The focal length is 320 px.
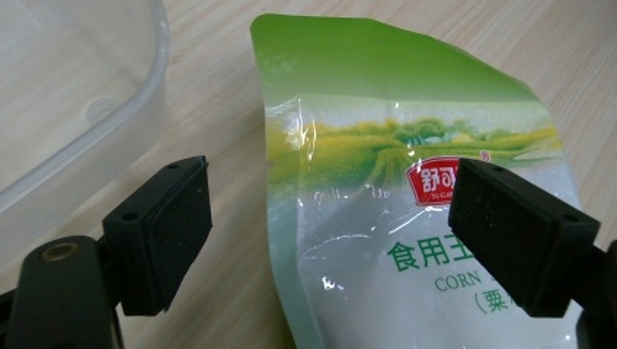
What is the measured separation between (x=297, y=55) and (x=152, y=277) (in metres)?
0.085

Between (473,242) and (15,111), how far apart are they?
16.4cm

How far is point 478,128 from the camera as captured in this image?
0.134 meters

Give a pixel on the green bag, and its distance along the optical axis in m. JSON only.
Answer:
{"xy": [406, 218], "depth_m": 0.118}

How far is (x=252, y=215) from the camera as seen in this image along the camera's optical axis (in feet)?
0.422

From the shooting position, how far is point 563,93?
0.189 m

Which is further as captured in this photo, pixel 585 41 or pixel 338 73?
pixel 585 41

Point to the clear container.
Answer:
(80, 93)

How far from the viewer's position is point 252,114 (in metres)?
0.138

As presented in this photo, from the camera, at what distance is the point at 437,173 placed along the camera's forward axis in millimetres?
125

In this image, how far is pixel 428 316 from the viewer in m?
0.105

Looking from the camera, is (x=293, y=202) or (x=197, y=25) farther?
(x=197, y=25)

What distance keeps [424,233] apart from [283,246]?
54mm

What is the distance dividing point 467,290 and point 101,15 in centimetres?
17.8

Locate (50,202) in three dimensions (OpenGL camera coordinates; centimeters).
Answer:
(-7.0, -0.8, -8.5)

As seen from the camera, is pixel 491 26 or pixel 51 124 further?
pixel 491 26

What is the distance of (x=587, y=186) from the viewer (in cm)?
17.8

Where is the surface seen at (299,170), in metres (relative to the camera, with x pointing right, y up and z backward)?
(-0.003, 0.001, -0.108)

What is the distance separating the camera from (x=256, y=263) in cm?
12.5
